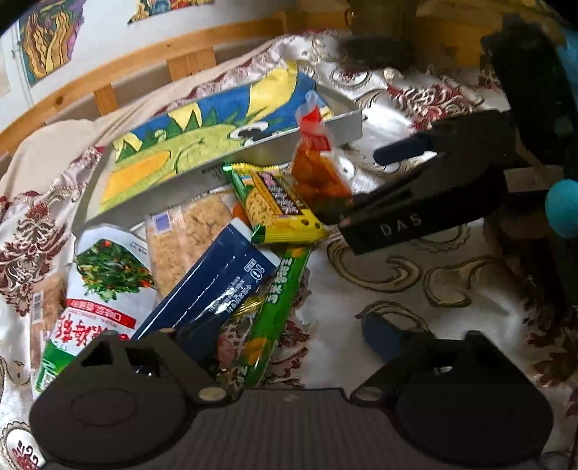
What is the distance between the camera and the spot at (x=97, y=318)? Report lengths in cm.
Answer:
14.1
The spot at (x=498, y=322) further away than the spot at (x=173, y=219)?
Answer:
No
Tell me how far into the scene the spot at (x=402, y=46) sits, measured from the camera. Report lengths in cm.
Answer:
31.7
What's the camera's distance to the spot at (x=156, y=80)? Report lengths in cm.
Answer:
47.8
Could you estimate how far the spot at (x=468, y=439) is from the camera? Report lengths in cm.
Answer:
3.6
